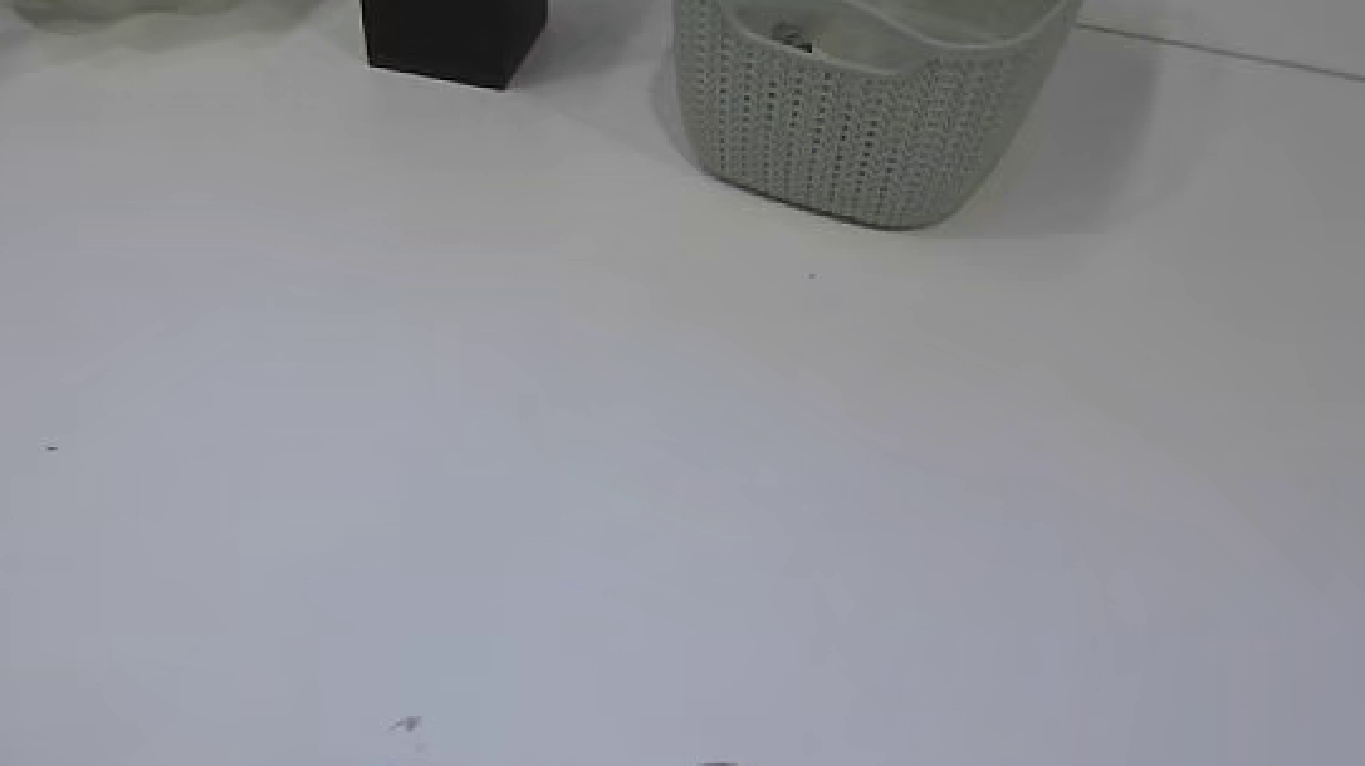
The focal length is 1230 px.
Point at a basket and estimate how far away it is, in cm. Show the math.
Pixel: (866, 106)
Edges: (682, 110), (1026, 110)
Size in pixels = 1026 − 682 = 344 px
Real size ≈ 13.8 cm
Depth = focal length × real size ÷ size in pixels = 1230 × 13.8 ÷ 344 = 49.3 cm
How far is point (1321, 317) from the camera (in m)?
0.496
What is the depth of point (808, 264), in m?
0.514
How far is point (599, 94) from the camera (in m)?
0.593
